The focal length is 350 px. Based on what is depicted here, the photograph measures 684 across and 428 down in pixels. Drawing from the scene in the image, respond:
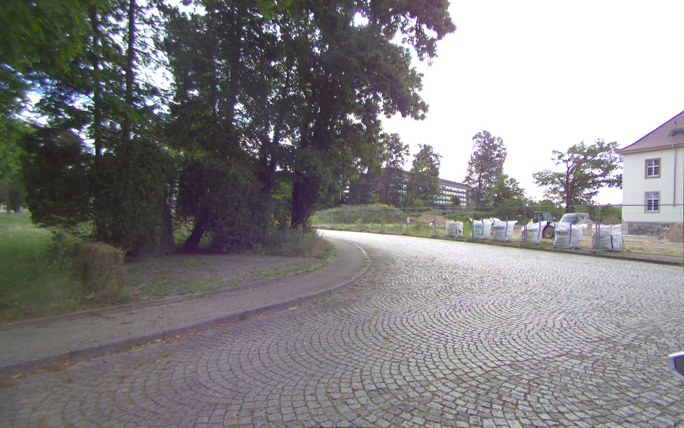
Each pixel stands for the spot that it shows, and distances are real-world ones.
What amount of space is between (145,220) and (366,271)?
6.22m

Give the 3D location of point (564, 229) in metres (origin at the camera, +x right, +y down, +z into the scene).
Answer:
(10.49, 0.60, 16.75)

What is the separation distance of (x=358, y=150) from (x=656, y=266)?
14.5 meters

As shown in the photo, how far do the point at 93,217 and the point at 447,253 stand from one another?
446 inches

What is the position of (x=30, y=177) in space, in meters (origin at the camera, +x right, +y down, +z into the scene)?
(-7.80, -0.94, 8.72)

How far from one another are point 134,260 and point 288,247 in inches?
196

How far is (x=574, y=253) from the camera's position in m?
14.5

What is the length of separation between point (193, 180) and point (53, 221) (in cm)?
393

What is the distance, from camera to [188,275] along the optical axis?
7744mm

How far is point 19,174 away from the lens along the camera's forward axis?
8.79 m

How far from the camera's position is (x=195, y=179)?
11.8 m

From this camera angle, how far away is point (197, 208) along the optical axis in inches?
461

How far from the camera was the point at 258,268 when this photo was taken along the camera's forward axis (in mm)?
8764

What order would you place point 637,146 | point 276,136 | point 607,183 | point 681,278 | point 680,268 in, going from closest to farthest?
point 681,278 < point 680,268 < point 276,136 < point 637,146 < point 607,183

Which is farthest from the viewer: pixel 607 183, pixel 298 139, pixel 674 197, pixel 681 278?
pixel 607 183

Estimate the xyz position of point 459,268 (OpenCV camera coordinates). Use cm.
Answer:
(332, 144, 1015)

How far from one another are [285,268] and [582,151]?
288ft

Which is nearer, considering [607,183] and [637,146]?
[637,146]

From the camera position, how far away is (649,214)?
4154 cm

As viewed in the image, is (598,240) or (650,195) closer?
(598,240)

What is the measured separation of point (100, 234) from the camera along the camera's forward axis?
9.73 m

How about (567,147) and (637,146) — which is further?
(567,147)

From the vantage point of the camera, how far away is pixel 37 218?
29.3 ft
